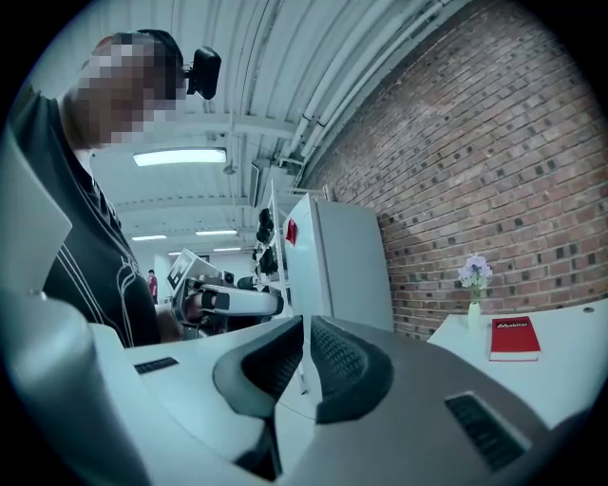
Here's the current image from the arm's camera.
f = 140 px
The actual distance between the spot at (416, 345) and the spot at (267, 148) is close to 8.5 ft.
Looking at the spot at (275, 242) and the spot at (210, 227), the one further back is the spot at (210, 227).
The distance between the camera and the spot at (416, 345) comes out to 0.2 ft.
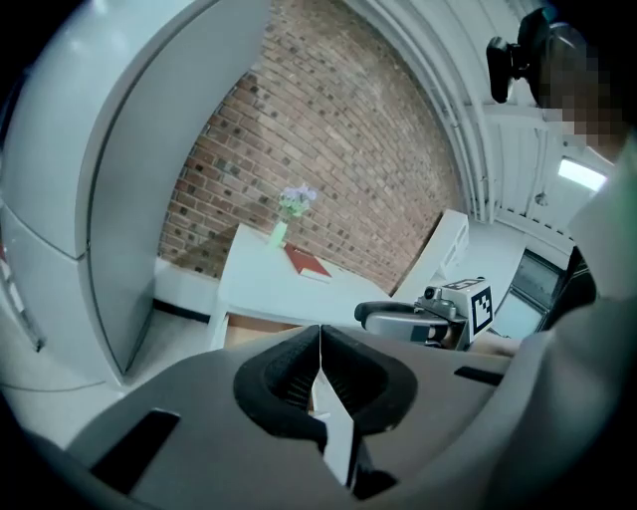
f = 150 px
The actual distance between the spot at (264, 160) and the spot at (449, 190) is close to 7.4 ft.
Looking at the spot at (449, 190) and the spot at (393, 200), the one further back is the spot at (449, 190).
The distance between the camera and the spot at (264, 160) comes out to 2.4 ft.
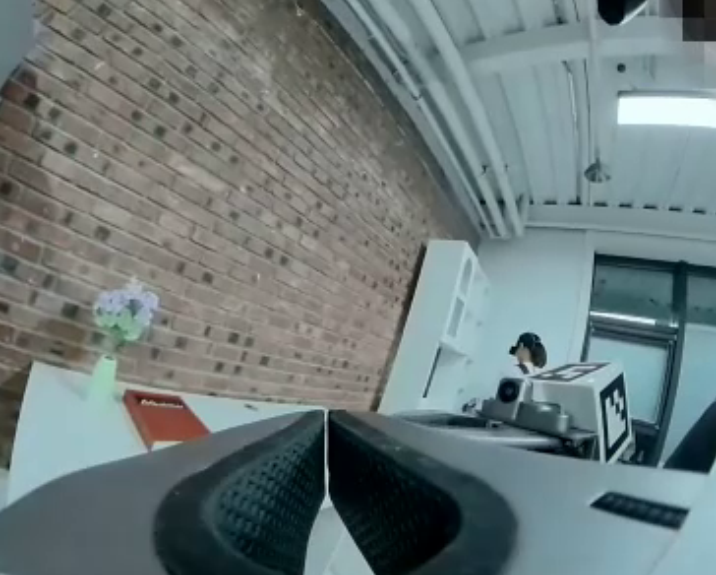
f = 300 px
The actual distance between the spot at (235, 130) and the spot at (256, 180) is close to 0.7 ft.
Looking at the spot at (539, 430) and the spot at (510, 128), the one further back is the spot at (510, 128).
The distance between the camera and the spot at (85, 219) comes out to 2.1 ft.
